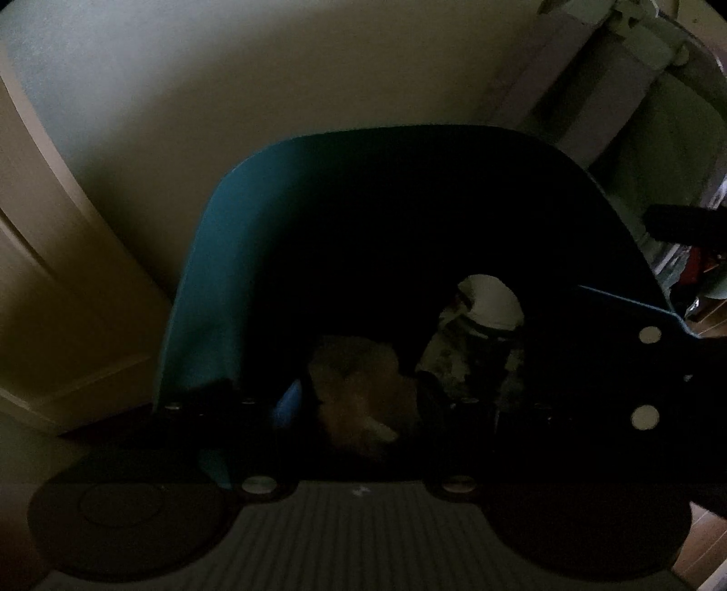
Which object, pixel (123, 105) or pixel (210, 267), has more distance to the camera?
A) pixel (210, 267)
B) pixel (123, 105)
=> B) pixel (123, 105)
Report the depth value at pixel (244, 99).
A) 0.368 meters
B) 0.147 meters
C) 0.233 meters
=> A) 0.368 meters
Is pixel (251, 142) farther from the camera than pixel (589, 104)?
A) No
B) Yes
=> B) Yes
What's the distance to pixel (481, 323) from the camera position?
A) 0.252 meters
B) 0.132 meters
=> A) 0.252 meters
